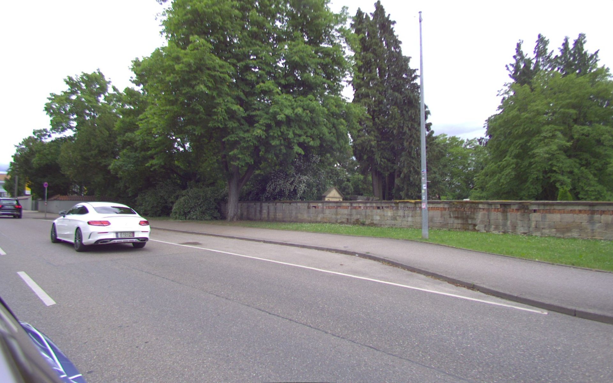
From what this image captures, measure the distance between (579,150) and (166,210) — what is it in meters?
39.6

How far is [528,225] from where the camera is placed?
12186 millimetres

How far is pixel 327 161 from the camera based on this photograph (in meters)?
24.8

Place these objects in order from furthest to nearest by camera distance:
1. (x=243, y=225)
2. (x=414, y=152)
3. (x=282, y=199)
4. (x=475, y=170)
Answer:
(x=475, y=170) → (x=414, y=152) → (x=282, y=199) → (x=243, y=225)

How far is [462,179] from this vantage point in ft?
182

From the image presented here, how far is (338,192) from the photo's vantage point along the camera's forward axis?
71.5 ft

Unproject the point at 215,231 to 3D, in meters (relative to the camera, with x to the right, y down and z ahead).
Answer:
(-4.46, 2.06, 16.47)

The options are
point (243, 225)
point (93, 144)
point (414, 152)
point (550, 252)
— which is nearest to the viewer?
point (550, 252)

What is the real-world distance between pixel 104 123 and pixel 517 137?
38.1 metres

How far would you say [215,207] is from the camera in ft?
77.5

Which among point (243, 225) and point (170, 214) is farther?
point (170, 214)

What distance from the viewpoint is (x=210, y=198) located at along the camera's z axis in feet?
78.0

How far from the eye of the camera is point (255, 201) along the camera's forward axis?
76.0ft

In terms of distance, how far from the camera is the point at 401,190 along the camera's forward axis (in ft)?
88.1

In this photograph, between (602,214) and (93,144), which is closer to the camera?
(602,214)

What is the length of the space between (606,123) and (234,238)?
111 ft

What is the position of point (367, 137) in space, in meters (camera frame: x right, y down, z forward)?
(5.41, -4.22, 26.20)

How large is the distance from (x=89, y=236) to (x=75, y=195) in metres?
43.0

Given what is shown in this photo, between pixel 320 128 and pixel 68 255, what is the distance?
1306 cm

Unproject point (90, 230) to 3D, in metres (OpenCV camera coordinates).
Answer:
(-5.43, 1.01, 8.19)

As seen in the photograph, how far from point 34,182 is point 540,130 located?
176 ft

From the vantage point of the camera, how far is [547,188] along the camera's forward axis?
33.7 metres

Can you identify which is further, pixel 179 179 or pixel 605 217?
pixel 179 179
